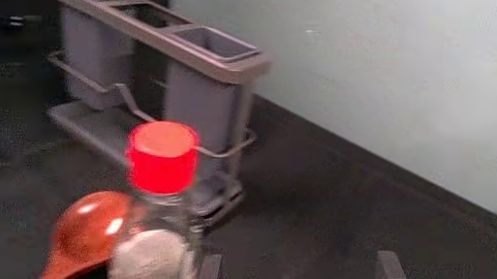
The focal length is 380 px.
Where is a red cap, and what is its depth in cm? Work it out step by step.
Location: (161, 152)
Opposite edges: (162, 121), (162, 193)
Span in the image = 193 − 121 = 72 px
Physical span ≈ 3.3 cm
Depth = focal length × physical span / span in the image = 380 × 3.3 / 72 = 17.4 cm
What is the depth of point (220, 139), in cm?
33.6
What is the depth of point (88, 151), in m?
0.41
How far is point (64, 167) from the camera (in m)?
0.38
